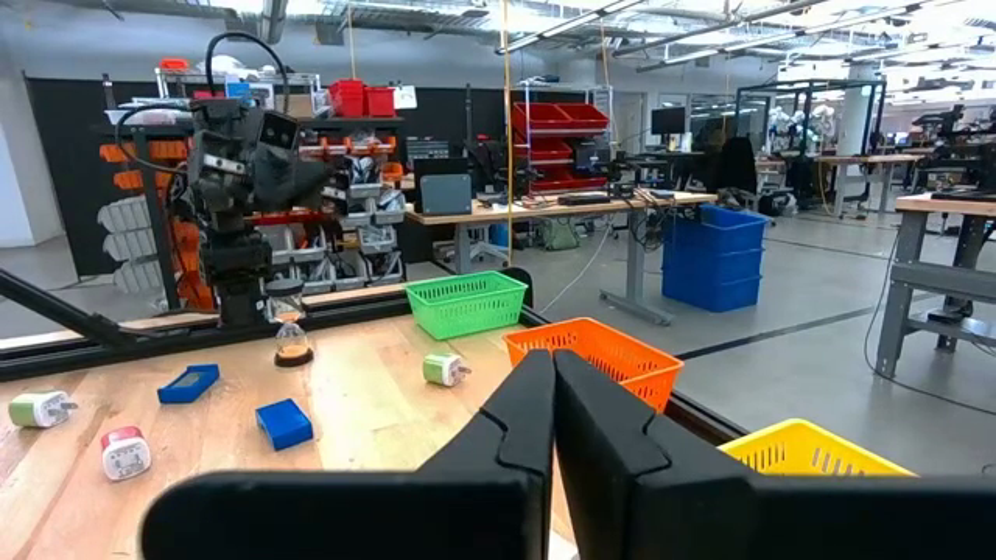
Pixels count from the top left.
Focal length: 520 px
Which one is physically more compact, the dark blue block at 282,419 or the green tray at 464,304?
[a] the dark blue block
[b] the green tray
a
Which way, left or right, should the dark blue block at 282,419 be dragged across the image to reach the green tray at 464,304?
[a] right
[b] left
a
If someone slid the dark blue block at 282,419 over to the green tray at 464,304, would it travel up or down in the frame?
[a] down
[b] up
b
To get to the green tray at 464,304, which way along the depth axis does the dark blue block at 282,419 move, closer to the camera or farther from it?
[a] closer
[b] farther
b
